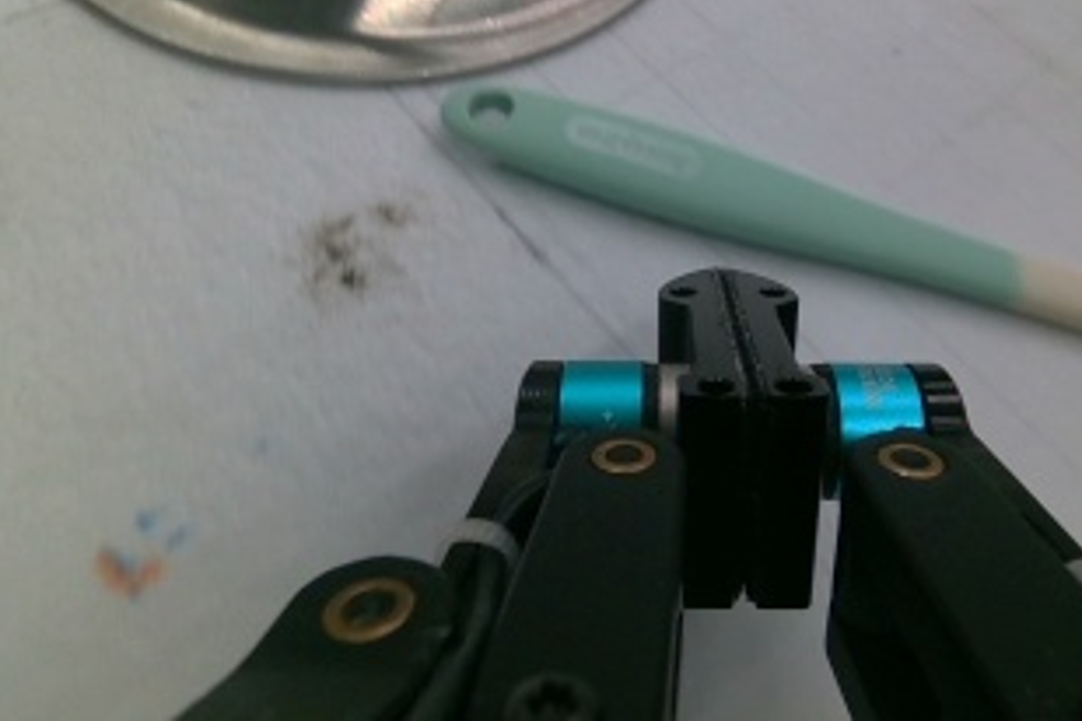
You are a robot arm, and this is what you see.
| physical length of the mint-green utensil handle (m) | 0.110 |
